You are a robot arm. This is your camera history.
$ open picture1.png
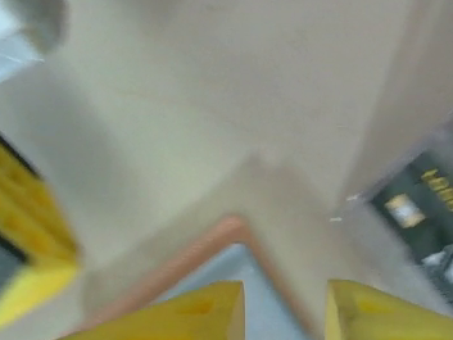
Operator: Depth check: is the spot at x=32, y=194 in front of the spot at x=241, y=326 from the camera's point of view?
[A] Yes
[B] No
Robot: [B] No
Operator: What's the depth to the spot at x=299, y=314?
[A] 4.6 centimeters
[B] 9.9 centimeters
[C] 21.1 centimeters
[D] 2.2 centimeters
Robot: [C] 21.1 centimeters
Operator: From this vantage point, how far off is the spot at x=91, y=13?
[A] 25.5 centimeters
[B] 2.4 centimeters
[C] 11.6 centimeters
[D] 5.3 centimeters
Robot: [A] 25.5 centimeters
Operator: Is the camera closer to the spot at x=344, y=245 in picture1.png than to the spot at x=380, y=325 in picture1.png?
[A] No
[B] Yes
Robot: [A] No
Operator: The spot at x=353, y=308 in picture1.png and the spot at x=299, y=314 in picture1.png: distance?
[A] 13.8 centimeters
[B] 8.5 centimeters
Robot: [A] 13.8 centimeters
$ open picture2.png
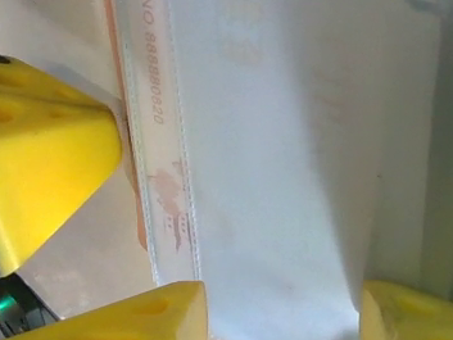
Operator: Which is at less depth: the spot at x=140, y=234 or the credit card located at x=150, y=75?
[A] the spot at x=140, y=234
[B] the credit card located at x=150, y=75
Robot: [B] the credit card located at x=150, y=75
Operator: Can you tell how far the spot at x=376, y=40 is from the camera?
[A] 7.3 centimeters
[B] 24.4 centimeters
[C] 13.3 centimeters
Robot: [A] 7.3 centimeters
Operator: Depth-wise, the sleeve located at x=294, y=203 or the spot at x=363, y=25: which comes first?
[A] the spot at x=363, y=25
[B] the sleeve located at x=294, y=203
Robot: [A] the spot at x=363, y=25
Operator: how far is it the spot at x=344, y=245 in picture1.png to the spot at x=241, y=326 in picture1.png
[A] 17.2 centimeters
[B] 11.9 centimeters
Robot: [B] 11.9 centimeters
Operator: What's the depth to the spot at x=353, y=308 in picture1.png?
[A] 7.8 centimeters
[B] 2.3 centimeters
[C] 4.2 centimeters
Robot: [A] 7.8 centimeters
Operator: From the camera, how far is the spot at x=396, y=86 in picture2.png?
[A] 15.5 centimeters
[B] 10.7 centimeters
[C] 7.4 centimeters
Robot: [C] 7.4 centimeters
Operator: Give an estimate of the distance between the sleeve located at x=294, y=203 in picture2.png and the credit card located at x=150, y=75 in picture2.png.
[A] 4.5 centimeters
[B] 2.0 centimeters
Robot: [A] 4.5 centimeters
